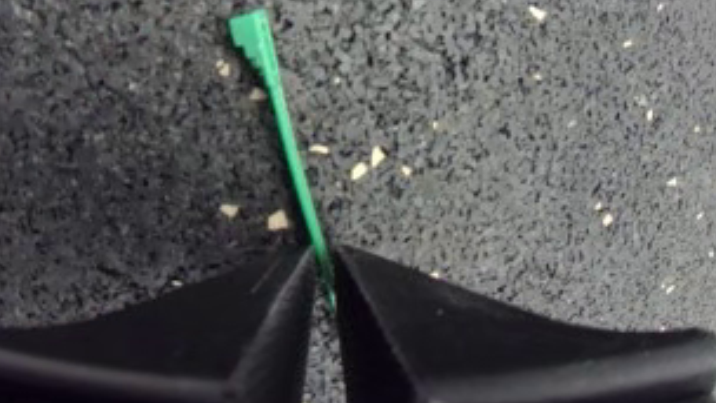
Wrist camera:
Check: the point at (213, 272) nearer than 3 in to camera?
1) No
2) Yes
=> 1) No
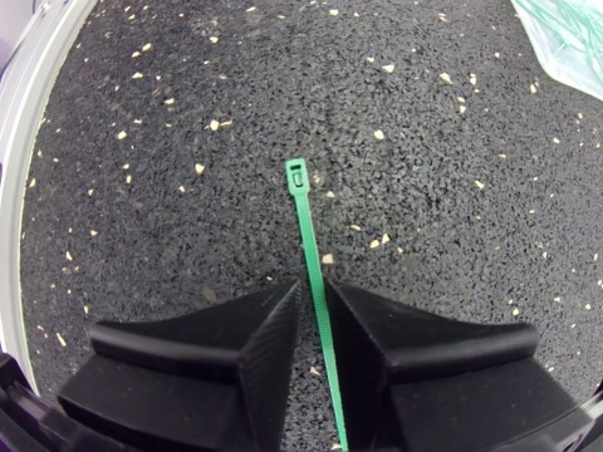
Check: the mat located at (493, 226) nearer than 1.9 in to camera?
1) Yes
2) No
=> 2) No
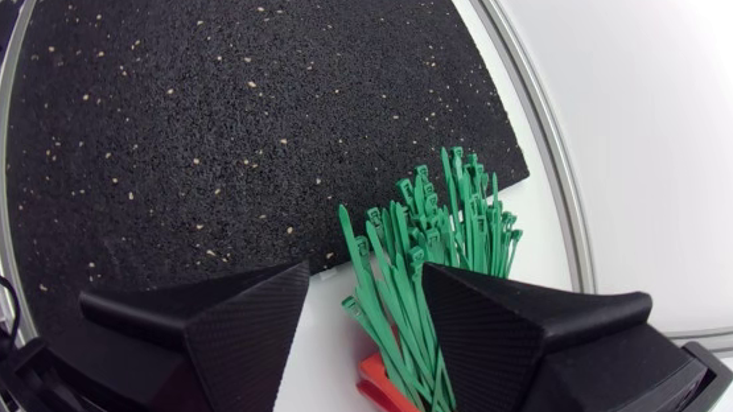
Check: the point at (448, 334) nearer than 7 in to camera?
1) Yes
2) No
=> 1) Yes
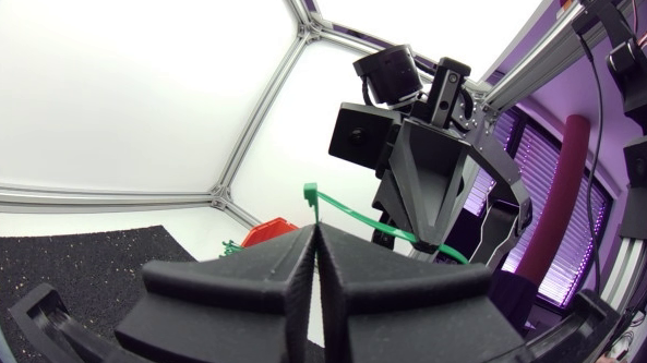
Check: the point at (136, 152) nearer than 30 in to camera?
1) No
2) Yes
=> 2) Yes
